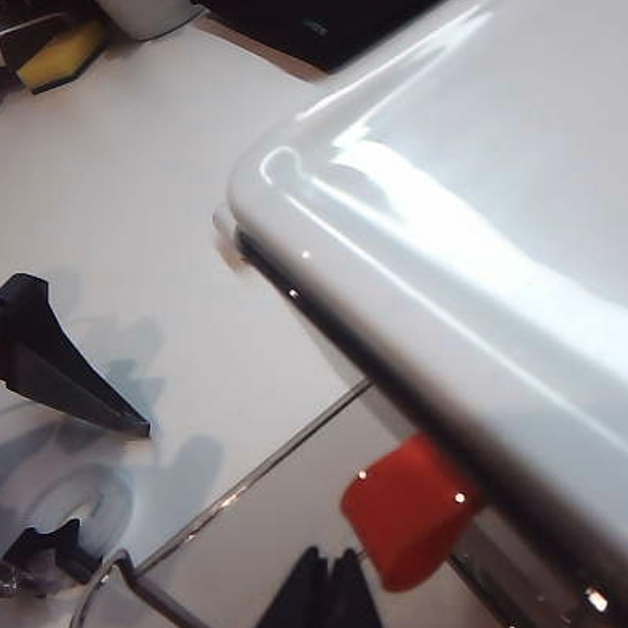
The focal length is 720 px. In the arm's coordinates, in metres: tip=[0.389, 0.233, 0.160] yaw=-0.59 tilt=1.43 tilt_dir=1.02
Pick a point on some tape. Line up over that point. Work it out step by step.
Tape: at (87, 518)
Where the gripper would land: below the picture
Gap right in the picture ≈ -0.175 m
Gap up in the picture ≈ 0.123 m
Picture right, in the arm's axes = (cos(yaw), sin(yaw)) = (cos(-0.59), sin(-0.59)) = (0.831, -0.556)
Picture up, in the arm's axes = (-sin(yaw), cos(yaw)) = (0.556, 0.831)
Move = gap right * picture right + gap up * picture up = -0.175 * (0.831, -0.556) + 0.123 * (0.556, 0.831) = (-0.077, 0.200) m
Goal = tip + move = (0.389, 0.233) + (-0.077, 0.200) = (0.312, 0.433) m
Length of the move = sqrt((-0.077)^2 + 0.200^2) = 0.214 m
Lined up before the move (within 0.02 m)? 0.214 >= 0.02, so no
